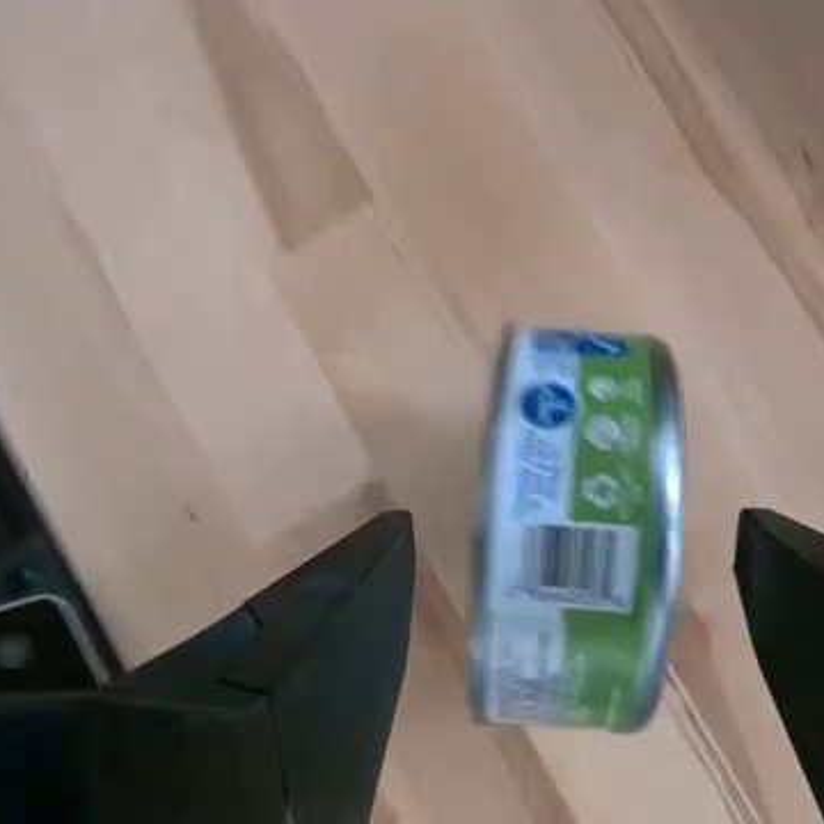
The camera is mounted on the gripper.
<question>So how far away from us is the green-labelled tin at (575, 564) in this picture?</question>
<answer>around 0.122 m</answer>
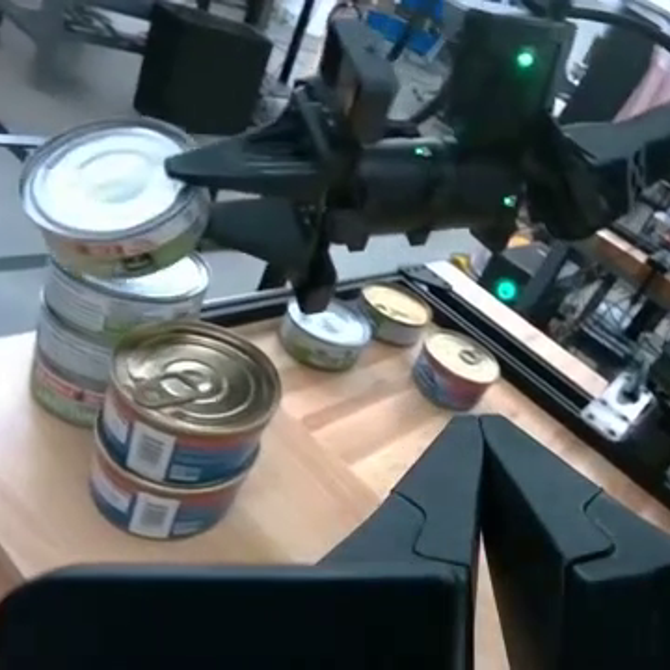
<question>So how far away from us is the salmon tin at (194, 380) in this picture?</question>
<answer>around 0.303 m</answer>
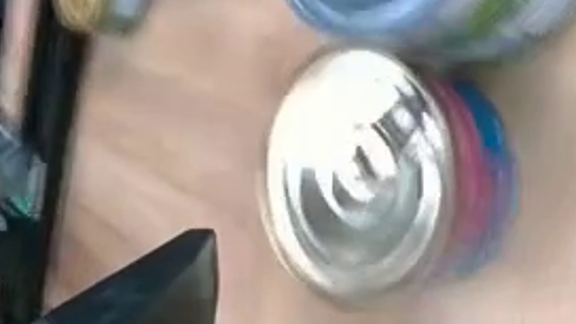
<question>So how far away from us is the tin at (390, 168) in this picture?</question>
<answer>around 0.214 m</answer>
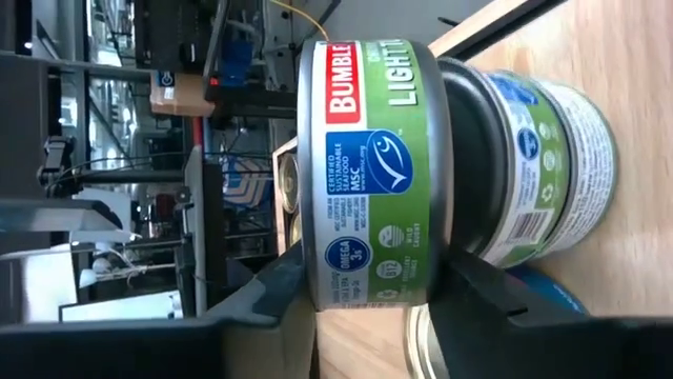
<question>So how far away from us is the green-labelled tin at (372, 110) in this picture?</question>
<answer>around 0.076 m</answer>
